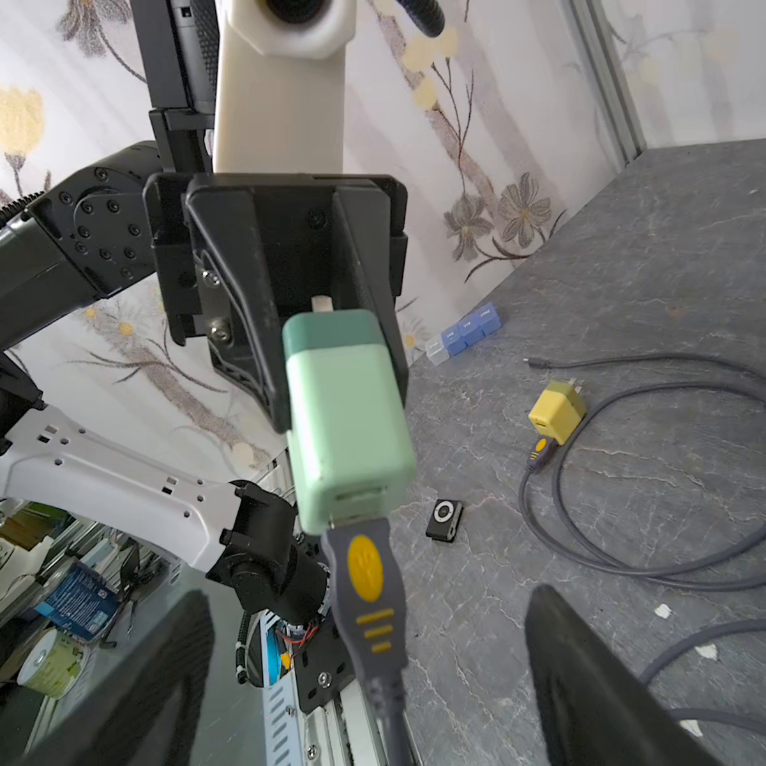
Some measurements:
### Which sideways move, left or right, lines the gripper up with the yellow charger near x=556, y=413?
right

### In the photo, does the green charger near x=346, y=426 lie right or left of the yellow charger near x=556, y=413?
left

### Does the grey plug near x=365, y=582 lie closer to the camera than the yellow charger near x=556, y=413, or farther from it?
closer

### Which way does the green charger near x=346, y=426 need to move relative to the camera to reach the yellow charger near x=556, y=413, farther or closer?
farther

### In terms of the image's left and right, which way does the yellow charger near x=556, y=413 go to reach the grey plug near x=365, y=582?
left

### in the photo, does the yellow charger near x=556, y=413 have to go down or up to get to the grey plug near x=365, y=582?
down

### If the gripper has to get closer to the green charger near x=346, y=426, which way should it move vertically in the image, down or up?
up

